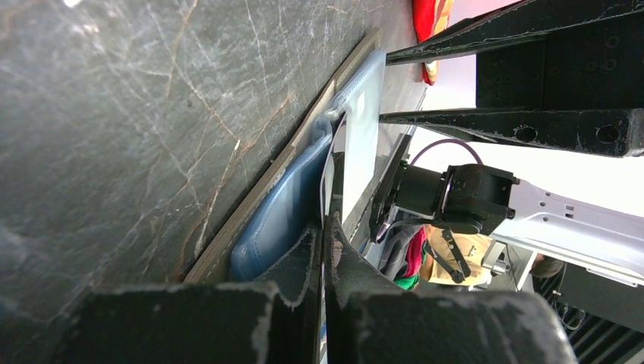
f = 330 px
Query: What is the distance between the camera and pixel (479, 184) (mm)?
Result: I'd estimate 398 mm.
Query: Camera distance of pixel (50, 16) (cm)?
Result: Looks like 4.1 cm.
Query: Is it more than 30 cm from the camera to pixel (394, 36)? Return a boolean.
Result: false
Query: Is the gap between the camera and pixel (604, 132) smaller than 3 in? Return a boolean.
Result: false
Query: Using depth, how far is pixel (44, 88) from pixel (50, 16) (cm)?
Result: roughly 0.9 cm
